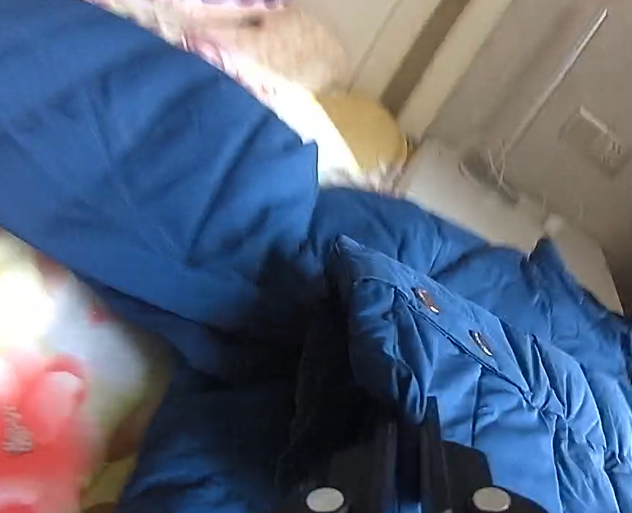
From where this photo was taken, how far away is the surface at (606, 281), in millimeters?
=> 819 millimeters
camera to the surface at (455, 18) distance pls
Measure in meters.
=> 0.809 meters
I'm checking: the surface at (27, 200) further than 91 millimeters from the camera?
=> yes
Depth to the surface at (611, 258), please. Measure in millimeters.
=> 952 millimeters
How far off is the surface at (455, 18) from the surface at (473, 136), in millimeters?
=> 266 millimeters
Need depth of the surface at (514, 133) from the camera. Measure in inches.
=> 35.4 inches
